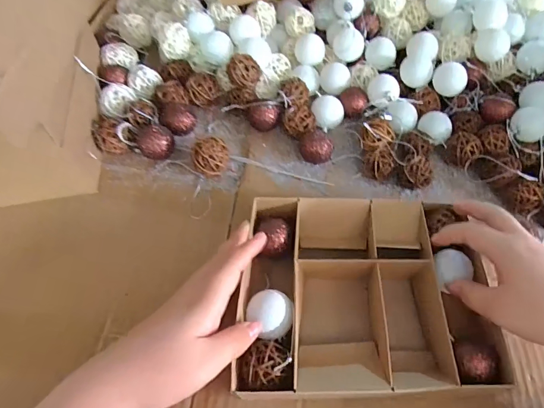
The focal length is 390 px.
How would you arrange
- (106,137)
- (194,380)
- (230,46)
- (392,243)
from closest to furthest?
(194,380), (392,243), (106,137), (230,46)

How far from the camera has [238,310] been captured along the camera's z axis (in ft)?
1.002

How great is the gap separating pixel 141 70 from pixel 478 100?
1.319 feet

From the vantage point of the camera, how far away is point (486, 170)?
40.7cm

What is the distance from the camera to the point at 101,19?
0.541 metres

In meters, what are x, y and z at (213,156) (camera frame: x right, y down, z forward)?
(-0.058, -0.048, 0.403)

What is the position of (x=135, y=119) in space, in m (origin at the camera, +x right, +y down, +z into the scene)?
(-0.147, -0.092, 0.440)

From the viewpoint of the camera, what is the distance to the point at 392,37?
0.490 m

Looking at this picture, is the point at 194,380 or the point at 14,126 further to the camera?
the point at 14,126

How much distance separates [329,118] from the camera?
0.452 metres

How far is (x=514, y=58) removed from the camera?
44.3 centimetres

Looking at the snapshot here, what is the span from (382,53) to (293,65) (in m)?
0.115

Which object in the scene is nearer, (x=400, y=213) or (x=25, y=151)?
(x=25, y=151)

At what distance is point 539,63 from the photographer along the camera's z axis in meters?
0.424

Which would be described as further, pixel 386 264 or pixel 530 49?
pixel 530 49

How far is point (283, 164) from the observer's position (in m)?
0.435

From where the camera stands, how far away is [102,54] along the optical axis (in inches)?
19.55

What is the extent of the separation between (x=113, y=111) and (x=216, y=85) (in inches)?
4.61

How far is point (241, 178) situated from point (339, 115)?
0.140 meters

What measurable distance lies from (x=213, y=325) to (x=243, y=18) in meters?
0.380

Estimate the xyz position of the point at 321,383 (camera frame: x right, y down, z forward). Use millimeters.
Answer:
(40, 142, 304)

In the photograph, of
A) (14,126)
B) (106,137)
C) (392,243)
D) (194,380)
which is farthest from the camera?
(106,137)

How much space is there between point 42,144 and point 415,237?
0.324 metres
